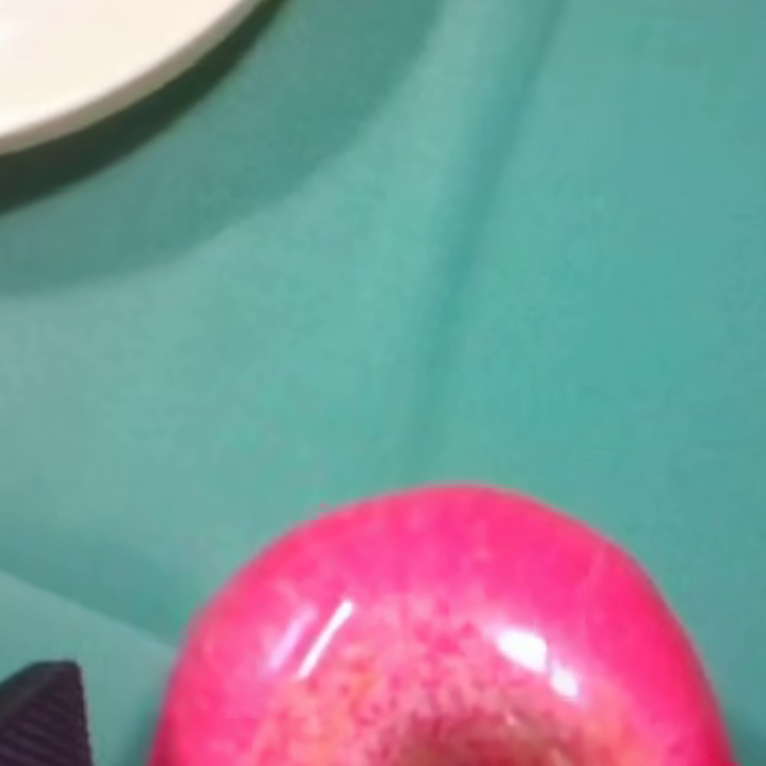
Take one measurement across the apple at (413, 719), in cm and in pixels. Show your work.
Real size ≈ 6.3 cm
Edges: (161, 719), (721, 719)
Size in pixels = 721 - 161 = 560 px
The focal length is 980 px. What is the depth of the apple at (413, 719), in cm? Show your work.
Depth = focal length × real size / size in pixels = 980 × 6.3 / 560 = 11.0 cm
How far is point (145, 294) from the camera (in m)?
0.184
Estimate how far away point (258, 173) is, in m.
0.188
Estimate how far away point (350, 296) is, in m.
0.184
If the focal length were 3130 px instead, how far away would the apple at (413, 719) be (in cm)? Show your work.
Depth = focal length × real size / size in pixels = 3130 × 6.3 / 560 = 35.2 cm
